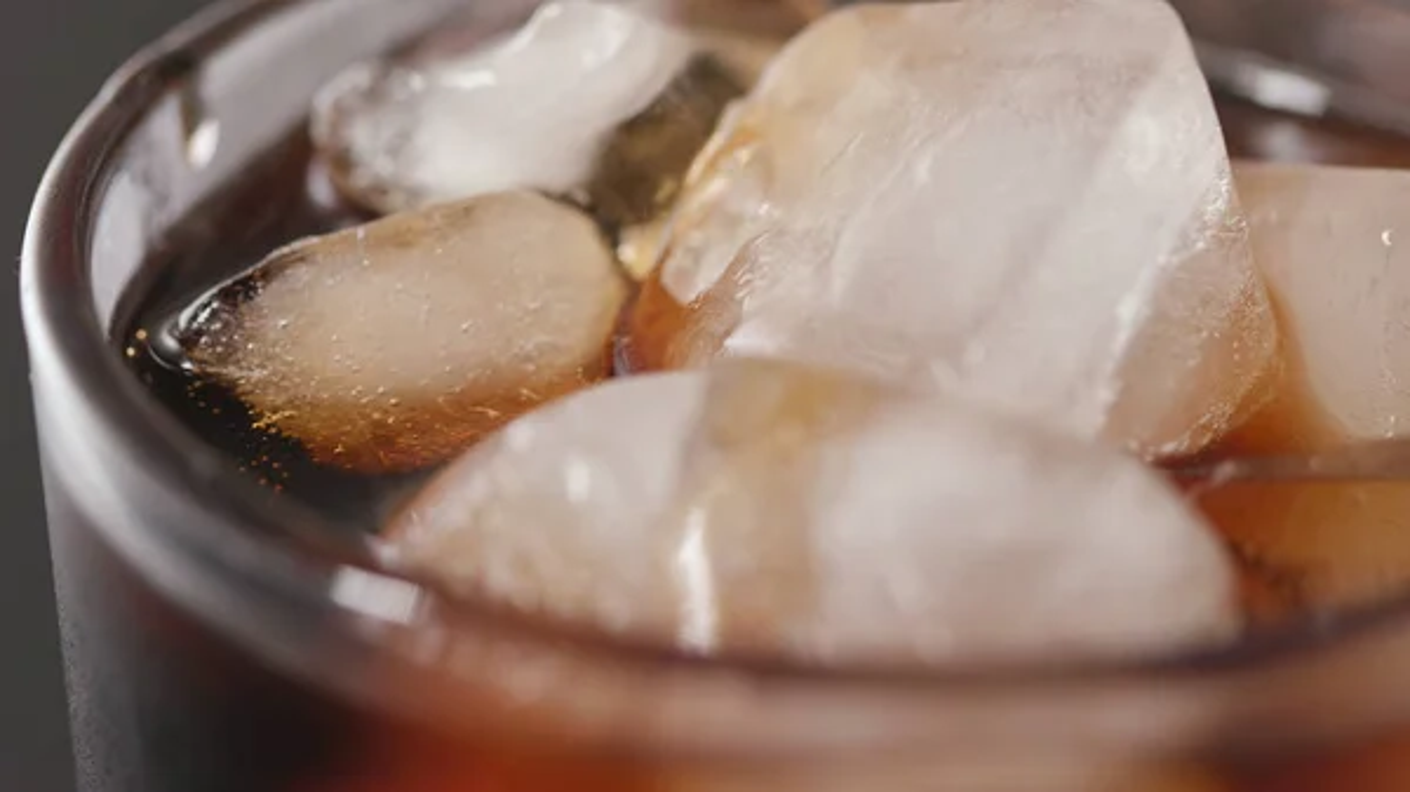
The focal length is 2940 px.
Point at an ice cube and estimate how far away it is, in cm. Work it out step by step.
Pixel: (818, 525)
Edges: (424, 497), (1227, 567)
Span in the image = sqrt((1227 - 424)^2 + (567 - 497)^2) = 806 px
Actual span: about 3.5 cm
Depth = focal length * actual span / span in the image = 2940 * 3.5 / 806 = 12.8 cm
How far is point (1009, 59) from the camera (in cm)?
16.1
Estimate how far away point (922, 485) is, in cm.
12.8
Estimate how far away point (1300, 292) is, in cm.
16.0
